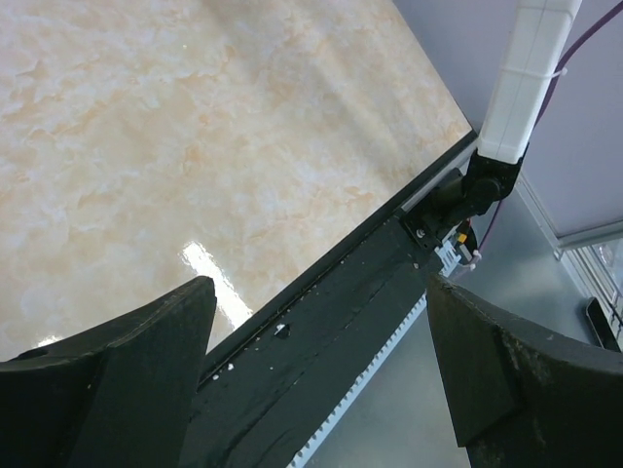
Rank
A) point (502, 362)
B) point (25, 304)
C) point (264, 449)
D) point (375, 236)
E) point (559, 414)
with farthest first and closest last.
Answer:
point (375, 236) > point (264, 449) > point (25, 304) > point (502, 362) > point (559, 414)

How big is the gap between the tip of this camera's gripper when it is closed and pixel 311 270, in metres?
0.305

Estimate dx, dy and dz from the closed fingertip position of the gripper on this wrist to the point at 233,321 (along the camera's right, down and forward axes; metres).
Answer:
(-0.085, 0.068, 0.234)

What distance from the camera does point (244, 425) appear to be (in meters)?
0.354

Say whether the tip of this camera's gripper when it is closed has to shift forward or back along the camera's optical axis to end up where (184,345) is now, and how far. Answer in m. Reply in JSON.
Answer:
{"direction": "back", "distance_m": 0.035}

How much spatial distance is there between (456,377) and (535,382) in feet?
0.147

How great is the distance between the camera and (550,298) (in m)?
0.727

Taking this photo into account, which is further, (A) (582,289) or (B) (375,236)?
(A) (582,289)

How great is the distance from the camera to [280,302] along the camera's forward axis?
41.8cm

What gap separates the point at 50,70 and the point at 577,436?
0.454 m

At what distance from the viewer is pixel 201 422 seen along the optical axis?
337mm

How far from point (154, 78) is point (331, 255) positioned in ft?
0.932

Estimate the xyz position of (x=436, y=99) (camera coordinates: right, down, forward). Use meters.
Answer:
(0.228, -0.255, 0.718)

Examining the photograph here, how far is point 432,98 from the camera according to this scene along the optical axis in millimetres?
712

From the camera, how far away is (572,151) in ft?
2.356

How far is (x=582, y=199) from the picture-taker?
2.465ft

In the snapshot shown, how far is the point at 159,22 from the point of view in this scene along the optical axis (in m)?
0.433

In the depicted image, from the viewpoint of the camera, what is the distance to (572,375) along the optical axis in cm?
6.1

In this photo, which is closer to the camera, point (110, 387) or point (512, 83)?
point (110, 387)

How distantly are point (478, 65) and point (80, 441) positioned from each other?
860 millimetres

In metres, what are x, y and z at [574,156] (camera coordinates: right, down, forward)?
(0.495, -0.149, 0.721)

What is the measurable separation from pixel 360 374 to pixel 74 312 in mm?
299

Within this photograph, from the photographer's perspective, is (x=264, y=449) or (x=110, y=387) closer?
(x=110, y=387)

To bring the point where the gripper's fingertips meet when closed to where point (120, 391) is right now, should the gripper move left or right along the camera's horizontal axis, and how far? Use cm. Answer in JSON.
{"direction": "left", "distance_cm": 4.2}

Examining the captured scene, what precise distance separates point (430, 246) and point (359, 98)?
9.91 inches

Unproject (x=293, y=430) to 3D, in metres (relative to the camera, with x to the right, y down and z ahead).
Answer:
(-0.023, 0.195, 0.377)

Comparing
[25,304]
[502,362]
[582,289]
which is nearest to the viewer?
[502,362]
